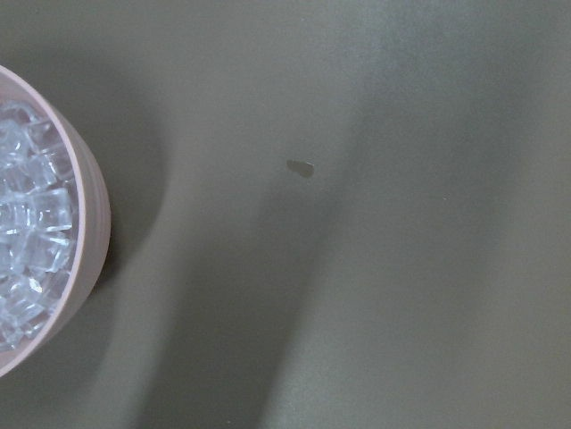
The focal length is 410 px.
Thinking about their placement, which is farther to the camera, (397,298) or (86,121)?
(86,121)

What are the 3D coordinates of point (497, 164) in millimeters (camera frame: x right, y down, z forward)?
(155, -36, 304)

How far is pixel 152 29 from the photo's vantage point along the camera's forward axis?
1.091 ft

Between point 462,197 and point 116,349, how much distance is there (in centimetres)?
28.8

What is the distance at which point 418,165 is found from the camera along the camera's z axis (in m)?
0.31

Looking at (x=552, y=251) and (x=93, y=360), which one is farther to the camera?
(x=93, y=360)

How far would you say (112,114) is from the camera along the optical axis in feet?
1.09

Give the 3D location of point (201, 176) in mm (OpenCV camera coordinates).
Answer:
(-67, -29, 322)

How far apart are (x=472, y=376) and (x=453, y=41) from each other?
248 millimetres

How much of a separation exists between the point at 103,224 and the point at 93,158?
0.151 ft

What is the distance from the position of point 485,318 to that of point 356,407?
0.12 m

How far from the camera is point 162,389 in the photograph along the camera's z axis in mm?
316

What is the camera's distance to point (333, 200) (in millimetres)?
313

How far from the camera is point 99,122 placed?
1.089 ft

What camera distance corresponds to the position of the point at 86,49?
1.103 ft

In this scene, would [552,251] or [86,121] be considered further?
[86,121]

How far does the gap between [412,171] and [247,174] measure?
12.5 cm

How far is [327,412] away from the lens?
1.000 feet

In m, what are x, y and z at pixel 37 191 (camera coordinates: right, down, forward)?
(-0.165, -0.014, 0.272)

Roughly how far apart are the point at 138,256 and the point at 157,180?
0.06 metres

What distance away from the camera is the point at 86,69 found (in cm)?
33.5
